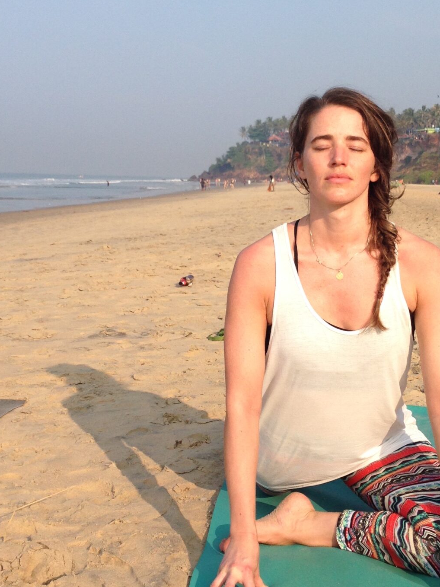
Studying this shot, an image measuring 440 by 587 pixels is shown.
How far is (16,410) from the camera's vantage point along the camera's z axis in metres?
4.17

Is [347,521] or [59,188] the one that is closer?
[347,521]

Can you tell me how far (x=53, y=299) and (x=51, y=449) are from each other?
3.77 m

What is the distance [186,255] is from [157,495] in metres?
7.29

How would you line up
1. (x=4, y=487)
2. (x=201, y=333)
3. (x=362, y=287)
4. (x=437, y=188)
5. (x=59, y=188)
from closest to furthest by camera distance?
(x=362, y=287) → (x=4, y=487) → (x=201, y=333) → (x=437, y=188) → (x=59, y=188)

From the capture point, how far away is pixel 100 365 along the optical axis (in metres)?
4.96

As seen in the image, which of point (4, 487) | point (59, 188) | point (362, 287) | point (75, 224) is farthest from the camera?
point (59, 188)

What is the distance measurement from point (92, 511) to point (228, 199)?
97.0 feet

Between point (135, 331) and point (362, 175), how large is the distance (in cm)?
383

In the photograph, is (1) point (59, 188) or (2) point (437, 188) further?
(1) point (59, 188)

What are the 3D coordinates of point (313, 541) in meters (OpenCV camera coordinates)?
(0.32, 0.85, 2.60)

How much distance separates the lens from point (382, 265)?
2365 millimetres

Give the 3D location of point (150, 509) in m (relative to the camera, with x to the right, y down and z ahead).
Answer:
(-0.27, 0.85, 3.03)

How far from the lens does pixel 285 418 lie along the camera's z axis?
2.54 m

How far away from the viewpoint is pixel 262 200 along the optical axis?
27.9 meters

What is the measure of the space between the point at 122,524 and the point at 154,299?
433cm

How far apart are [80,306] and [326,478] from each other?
454 cm

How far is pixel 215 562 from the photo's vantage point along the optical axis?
102 inches

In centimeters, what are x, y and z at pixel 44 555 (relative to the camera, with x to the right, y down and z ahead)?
(-61, 90, 268)

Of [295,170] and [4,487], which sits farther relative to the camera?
[4,487]

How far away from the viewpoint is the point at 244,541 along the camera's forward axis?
225cm

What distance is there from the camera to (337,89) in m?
2.35

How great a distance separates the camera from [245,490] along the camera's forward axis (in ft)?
7.56
